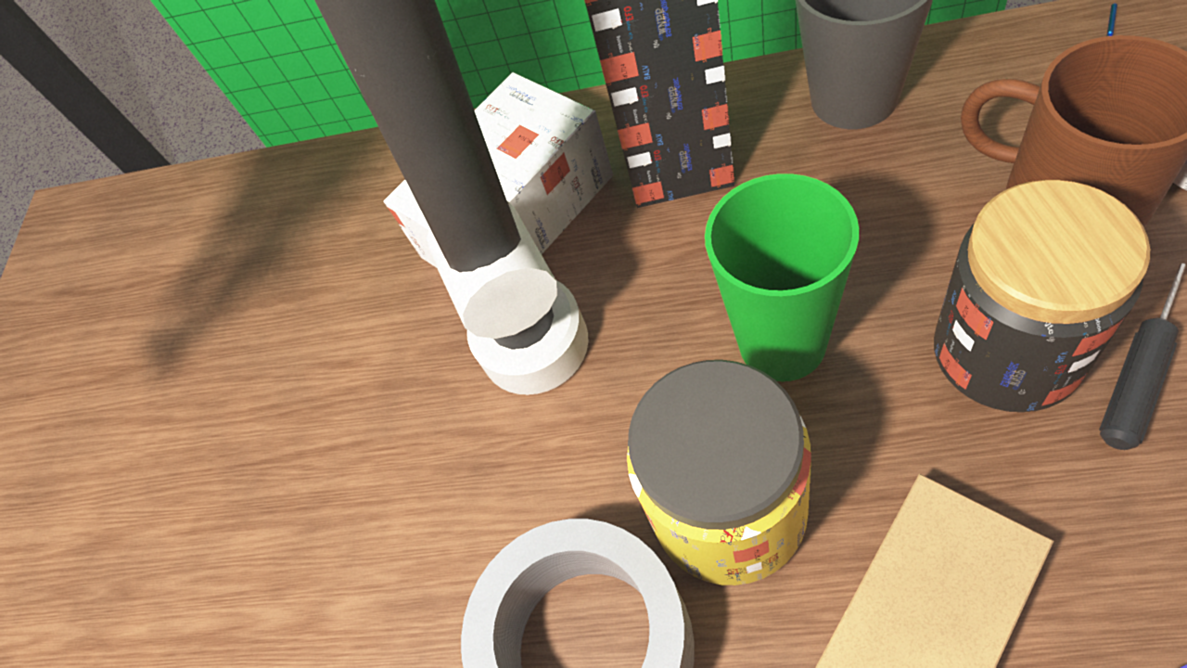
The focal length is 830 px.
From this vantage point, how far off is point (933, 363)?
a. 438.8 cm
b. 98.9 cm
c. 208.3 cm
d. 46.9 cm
d
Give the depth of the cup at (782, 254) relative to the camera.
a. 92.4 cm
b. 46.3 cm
b
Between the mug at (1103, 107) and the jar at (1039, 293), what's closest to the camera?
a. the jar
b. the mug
a
